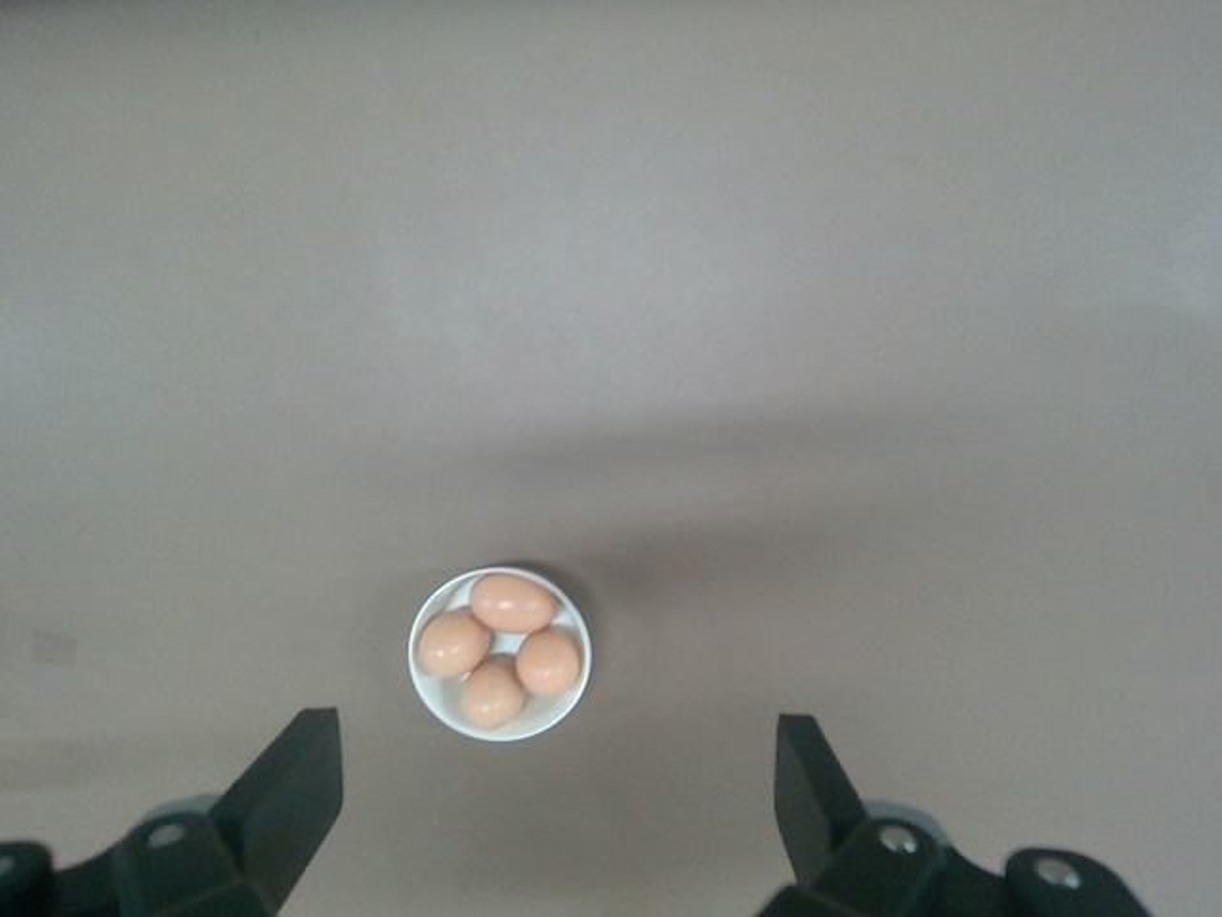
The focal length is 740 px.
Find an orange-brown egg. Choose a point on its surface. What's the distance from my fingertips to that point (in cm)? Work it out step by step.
Where the fingertips would meet: pixel (566, 730), depth ≈ 16.4 cm
Orange-brown egg: pixel (548, 658), depth ≈ 48.6 cm
Forward = object depth - fingertip depth = 48.6 - 16.4 = 32.2 cm
Right of the fingertips ≈ -3.3 cm
Down from the fingertips ≈ 7.0 cm
Total distance = sqrt(forward^2 + right^2 + down^2) = sqrt(32.2^2 + (-3.3)^2 + 7.0^2) = 33.1 cm
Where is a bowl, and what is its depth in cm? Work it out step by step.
Pixel: (541, 715)
Opposite edges: (419, 694), (579, 614)
Span in pixels = sqrt((579 - 419)^2 + (694 - 614)^2) = 179 px
Physical span ≈ 11.9 cm
Depth = focal length * physical span / span in pixels = 740 * 11.9 / 179 = 49.2 cm
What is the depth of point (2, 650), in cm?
53.2
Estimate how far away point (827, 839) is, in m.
0.11
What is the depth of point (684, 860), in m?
0.55
